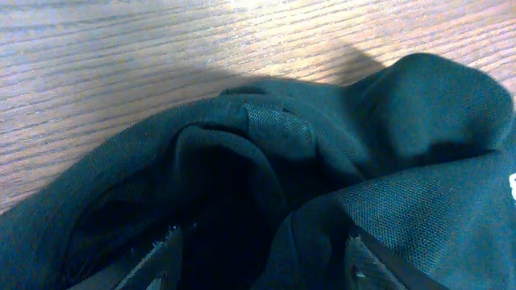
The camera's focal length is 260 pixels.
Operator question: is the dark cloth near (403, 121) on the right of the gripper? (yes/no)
yes

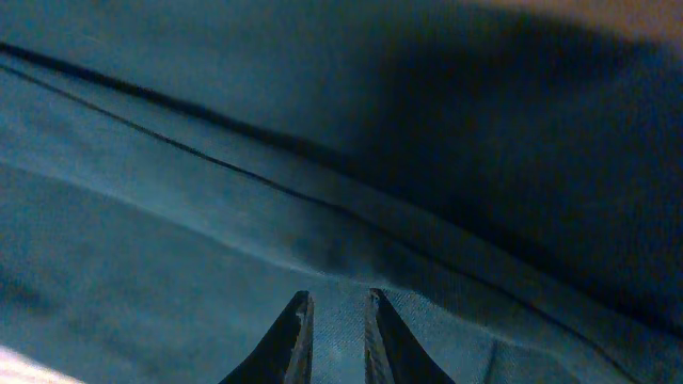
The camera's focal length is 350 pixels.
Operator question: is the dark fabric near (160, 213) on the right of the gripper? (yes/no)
no

